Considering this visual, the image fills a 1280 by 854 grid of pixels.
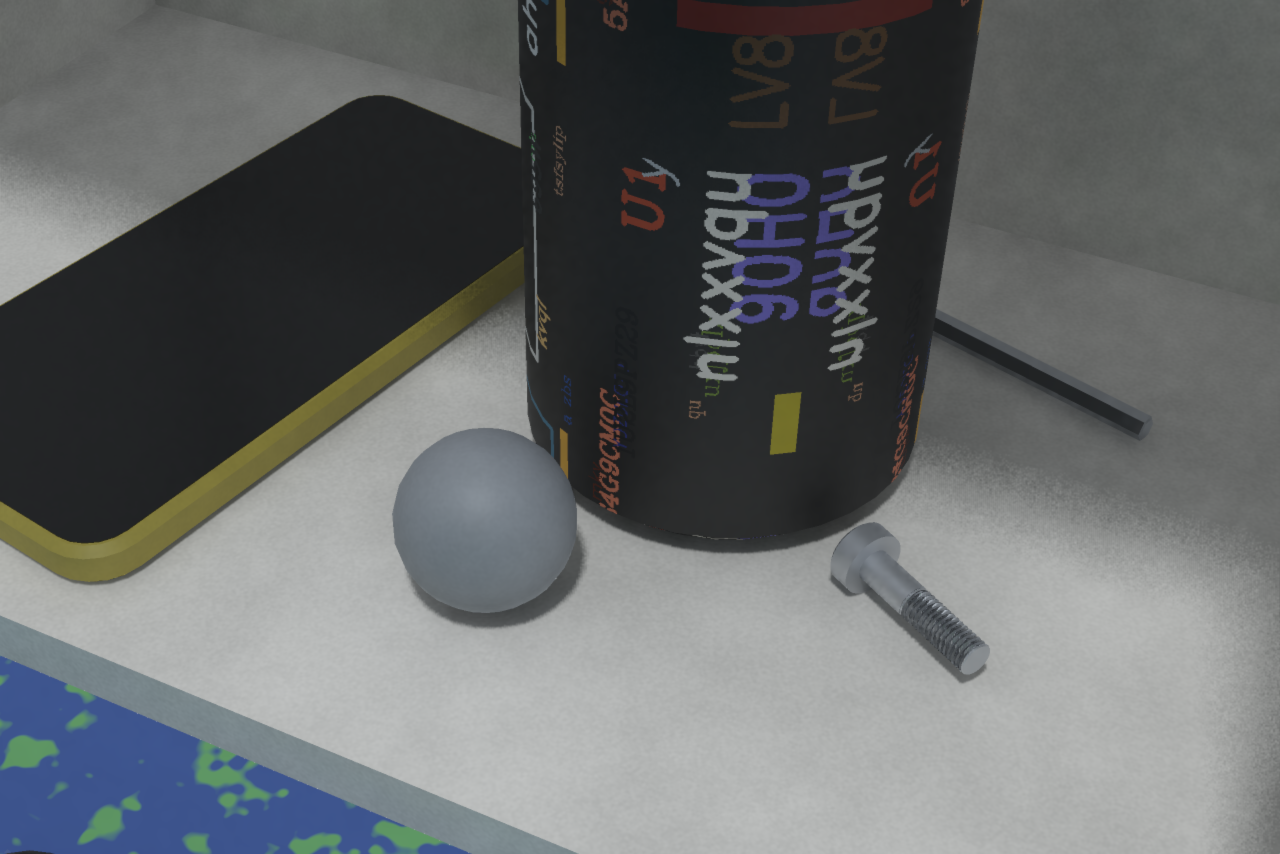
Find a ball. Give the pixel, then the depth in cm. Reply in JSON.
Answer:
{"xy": [484, 520], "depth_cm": 27.5}

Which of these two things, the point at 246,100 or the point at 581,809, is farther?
the point at 246,100

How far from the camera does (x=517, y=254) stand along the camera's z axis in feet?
1.18

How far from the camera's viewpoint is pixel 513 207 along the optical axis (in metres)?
0.37

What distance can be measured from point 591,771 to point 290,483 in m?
0.08

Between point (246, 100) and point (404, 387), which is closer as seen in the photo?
point (404, 387)

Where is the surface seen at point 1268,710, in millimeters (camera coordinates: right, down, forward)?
(97, 44, 282)

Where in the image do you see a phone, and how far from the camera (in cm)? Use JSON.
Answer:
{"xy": [243, 327], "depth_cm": 33.8}

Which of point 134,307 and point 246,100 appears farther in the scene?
point 246,100

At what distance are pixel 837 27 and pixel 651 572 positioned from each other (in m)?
0.10

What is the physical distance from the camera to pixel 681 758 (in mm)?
272

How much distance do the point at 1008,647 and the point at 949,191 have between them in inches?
2.86

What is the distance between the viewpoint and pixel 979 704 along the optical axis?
28.2cm

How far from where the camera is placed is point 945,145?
0.888ft

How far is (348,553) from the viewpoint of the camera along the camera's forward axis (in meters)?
0.30

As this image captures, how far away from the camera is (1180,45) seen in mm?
342

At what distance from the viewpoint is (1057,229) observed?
1.234 feet

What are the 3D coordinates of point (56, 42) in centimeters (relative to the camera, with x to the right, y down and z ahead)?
(-13.4, -8.9, 42.3)

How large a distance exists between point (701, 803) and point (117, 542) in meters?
0.10
